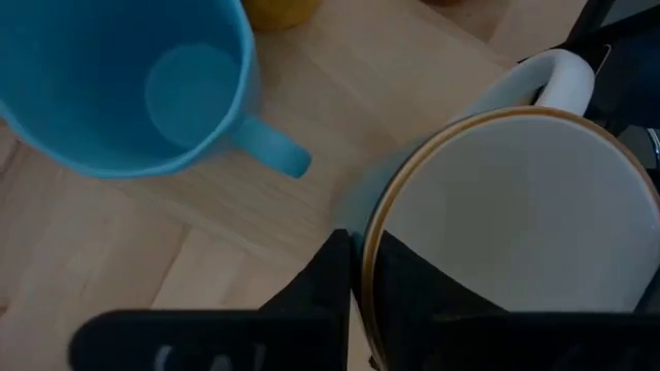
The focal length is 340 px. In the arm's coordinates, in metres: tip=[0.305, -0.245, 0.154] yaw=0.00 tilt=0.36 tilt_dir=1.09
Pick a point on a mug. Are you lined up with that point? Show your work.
Mug: at (516, 222)
Spot straight below the gripper: (318, 213)
Error right in the image: about 0.059 m
Error up in the image: about 0.006 m, after correcting for the viewing angle (in raw pixels, the point is below the landing spot)
Image right, in the arm's axes = (cos(yaw), sin(yaw)) = (cos(0.00), sin(0.00)) = (1.000, 0.000)
Image up, in the arm's axes = (-sin(yaw), cos(yaw)) = (0.000, 1.000)
Move = error right * image right + error up * image up = 0.059 * (1.000, 0.000) + 0.006 * (0.000, 1.000) = (0.059, 0.006) m
New position = tip + move = (0.305, -0.245) + (0.059, 0.006) = (0.364, -0.239) m
Length of the move = sqrt(0.059^2 + 0.006^2) = 0.059 m
Lined up (within 0.02 m)? 0.059 >= 0.02, so no
